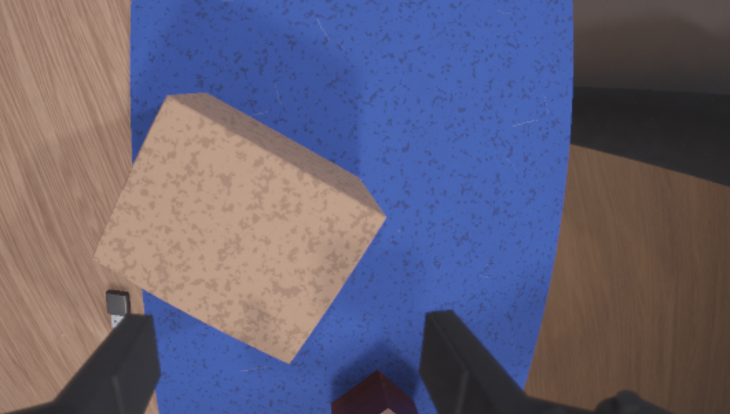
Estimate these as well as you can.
Question: What's the range from the camera to the surface at x=90, y=74?
A: 0.254 m B: 0.481 m
Answer: A

Question: What's the depth of the surface at x=292, y=136 in this frame?
A: 0.283 m B: 0.132 m
Answer: A

Question: which one closer to camera, the box seen at x=237, y=224 or the plug seen at x=117, y=304?
A: the plug B: the box
Answer: B

Question: Distance of the surface at x=102, y=62 from the lens?
A: 0.253 m B: 0.430 m
Answer: A

Question: For this photo, is the surface at x=343, y=146 or the surface at x=623, y=348 closer to the camera?
A: the surface at x=343, y=146 B: the surface at x=623, y=348
Answer: A

Question: Which one's further back, the surface at x=600, y=233 or the surface at x=277, y=63?
A: the surface at x=600, y=233 B: the surface at x=277, y=63
Answer: A

Question: Not the pixel distance, the real one: how far is the box seen at x=237, y=224 from the plug seen at x=117, y=304?
A: 0.163 m B: 0.086 m C: 0.584 m D: 0.309 m
Answer: A

